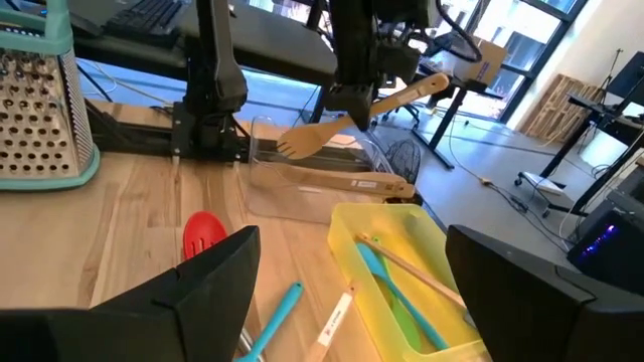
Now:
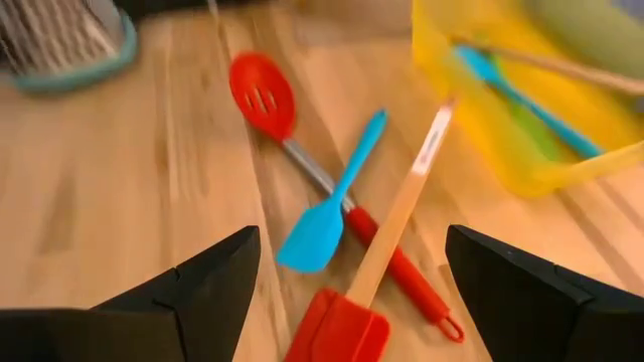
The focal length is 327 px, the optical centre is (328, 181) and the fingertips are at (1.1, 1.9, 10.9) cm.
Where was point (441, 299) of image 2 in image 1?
out of view
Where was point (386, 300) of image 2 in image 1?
out of view
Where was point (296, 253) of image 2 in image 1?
out of view
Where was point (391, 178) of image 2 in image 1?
[299, 345]
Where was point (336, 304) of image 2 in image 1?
out of view
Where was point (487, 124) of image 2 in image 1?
[375, 311]
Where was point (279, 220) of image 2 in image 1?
out of view
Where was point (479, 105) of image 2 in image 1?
[370, 293]
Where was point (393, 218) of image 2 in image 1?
out of view
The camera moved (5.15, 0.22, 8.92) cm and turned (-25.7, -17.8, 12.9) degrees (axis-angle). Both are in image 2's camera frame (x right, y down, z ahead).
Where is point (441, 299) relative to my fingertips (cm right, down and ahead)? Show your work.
Same point in image 1: out of view, so can't triangulate
Estimated depth ≈ 25.3 cm
Right of the camera = (x - centre x) × depth / focal length = (441 - 328) × 25.3 / 327 = 8.7 cm
Down from the camera = (y - centre y) × depth / focal length = (299 - 181) × 25.3 / 327 = 9.1 cm
From the fingertips = (right, down, depth) - fingertips = (8.7, 9.1, 25.3) - (1.1, 1.9, 10.9) = (7.6, 7.2, 14.4) cm
Would the fingertips close on that exact spot? no
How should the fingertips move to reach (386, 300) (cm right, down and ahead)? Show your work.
Same point in image 1: out of view, so can't triangulate
Estimated depth ≈ 26.6 cm
Right of the camera = (x - centre x) × depth / focal length = (386 - 328) × 26.6 / 327 = 4.7 cm
Down from the camera = (y - centre y) × depth / focal length = (300 - 181) × 26.6 / 327 = 9.7 cm
From the fingertips = (right, down, depth) - fingertips = (4.7, 9.7, 26.6) - (1.1, 1.9, 10.9) = (3.6, 7.8, 15.7) cm
Would the fingertips close on that exact spot? no
